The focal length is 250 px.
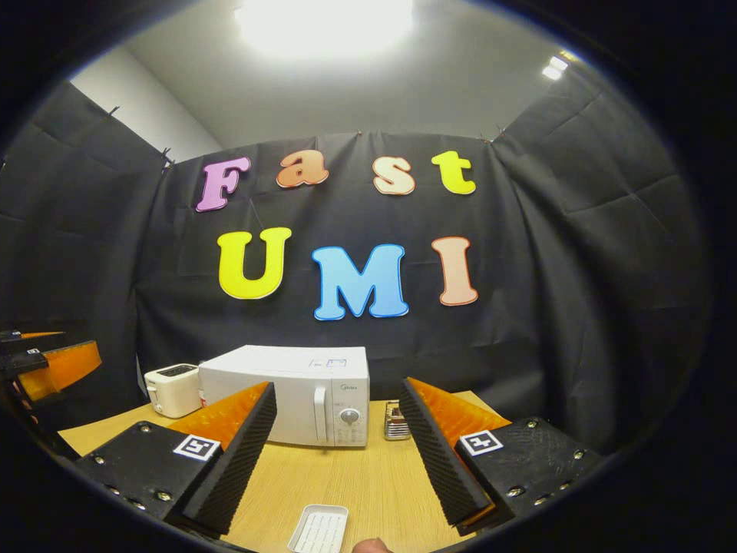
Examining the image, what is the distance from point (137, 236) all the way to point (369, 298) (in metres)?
1.176

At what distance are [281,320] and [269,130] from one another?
242.1 cm

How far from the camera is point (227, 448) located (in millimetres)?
61

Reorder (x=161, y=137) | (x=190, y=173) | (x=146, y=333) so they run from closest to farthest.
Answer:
(x=146, y=333), (x=190, y=173), (x=161, y=137)

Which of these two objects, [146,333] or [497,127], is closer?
[146,333]

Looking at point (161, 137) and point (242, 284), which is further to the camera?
point (161, 137)

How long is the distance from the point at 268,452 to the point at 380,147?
54.47 inches

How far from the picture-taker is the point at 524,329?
84.1 cm

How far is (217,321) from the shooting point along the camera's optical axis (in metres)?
0.820

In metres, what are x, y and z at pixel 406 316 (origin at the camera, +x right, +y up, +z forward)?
(0.141, -0.166, 0.884)

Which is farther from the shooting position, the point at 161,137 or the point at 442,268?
the point at 161,137

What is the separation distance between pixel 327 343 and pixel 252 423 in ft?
2.577

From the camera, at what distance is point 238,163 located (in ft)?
3.177

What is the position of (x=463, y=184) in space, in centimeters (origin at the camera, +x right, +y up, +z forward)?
(45.7, 48.4, 102.9)

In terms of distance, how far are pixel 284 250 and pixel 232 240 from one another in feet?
0.791

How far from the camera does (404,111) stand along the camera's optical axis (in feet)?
6.140

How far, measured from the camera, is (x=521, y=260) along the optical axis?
0.902 m

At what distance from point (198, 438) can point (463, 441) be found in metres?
0.102

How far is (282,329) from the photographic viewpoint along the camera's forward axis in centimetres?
83.9

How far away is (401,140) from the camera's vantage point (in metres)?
1.087

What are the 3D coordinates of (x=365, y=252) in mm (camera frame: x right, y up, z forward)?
(-9, 104, 926)

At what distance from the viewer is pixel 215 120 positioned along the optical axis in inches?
66.54

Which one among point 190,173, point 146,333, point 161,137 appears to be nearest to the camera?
point 146,333
